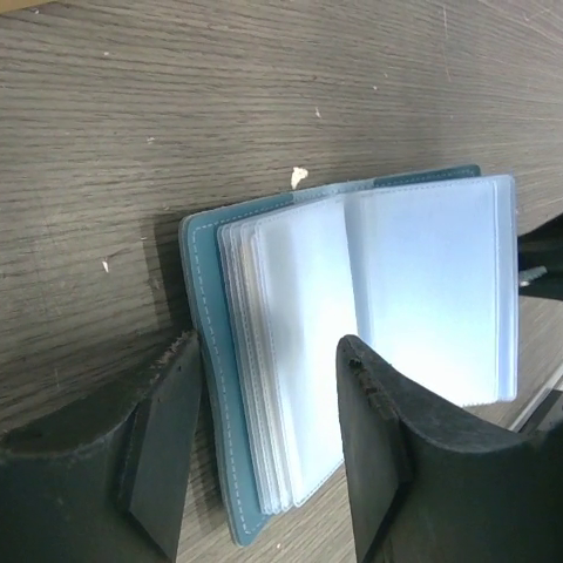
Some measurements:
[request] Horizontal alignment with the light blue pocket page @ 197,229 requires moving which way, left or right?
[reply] Left.
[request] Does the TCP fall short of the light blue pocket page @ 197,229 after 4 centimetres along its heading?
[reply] Nope.
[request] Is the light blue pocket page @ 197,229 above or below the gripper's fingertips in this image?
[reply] Above.
